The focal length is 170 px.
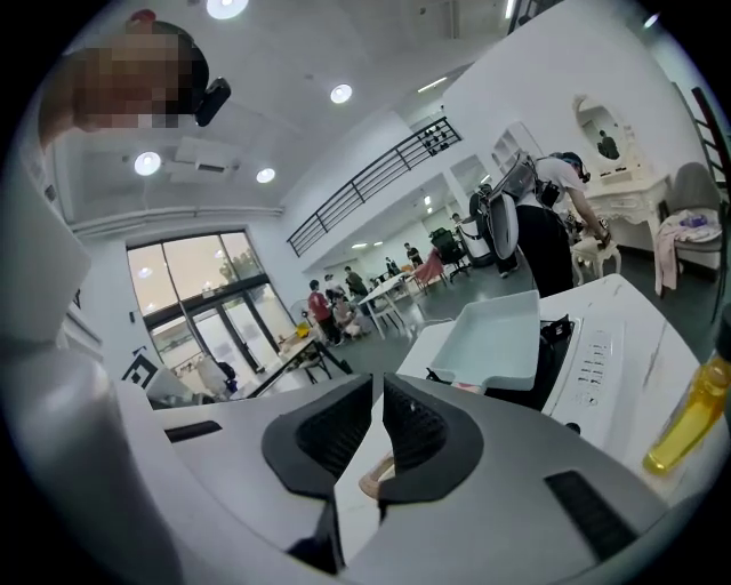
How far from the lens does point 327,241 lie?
15.674ft

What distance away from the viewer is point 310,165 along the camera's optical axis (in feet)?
13.408

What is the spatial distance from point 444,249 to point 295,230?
4358 mm

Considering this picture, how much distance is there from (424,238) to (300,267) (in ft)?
12.658

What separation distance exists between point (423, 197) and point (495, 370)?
484.1cm

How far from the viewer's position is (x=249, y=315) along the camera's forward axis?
3.733m

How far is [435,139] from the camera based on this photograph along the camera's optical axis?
10.396ft

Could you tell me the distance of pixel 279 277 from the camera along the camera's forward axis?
4553 mm

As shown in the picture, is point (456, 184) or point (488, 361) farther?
point (456, 184)

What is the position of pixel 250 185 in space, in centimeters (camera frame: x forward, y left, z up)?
(366.3, 331.7, 291.1)

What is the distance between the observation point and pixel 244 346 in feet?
11.048

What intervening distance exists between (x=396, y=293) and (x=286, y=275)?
3.237 meters

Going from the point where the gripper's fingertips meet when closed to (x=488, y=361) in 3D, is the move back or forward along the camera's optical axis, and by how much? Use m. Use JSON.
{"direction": "forward", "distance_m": 0.154}

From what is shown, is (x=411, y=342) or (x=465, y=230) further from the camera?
(x=465, y=230)

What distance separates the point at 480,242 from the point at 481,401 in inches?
140.38

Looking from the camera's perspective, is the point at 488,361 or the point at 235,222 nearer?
the point at 488,361

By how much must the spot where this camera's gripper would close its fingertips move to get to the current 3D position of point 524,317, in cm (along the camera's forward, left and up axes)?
(15.7, -29.5, 0.7)

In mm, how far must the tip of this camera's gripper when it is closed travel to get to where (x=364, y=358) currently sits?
2566

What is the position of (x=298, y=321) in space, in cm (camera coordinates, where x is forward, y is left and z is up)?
(448.6, 203.7, -79.3)

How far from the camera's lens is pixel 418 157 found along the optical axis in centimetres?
340.4

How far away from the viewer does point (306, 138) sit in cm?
328.5

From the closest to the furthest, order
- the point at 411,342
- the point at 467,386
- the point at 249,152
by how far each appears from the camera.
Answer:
the point at 467,386
the point at 411,342
the point at 249,152

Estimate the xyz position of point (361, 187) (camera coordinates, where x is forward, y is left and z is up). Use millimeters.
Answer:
(4026, 293, 2692)

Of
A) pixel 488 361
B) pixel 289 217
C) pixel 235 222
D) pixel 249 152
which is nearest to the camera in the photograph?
pixel 488 361

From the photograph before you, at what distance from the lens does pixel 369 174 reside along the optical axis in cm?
382.8

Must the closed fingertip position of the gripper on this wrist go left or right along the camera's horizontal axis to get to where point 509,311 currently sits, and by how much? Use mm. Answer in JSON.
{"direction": "right", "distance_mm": 278}

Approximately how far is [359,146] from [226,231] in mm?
4252
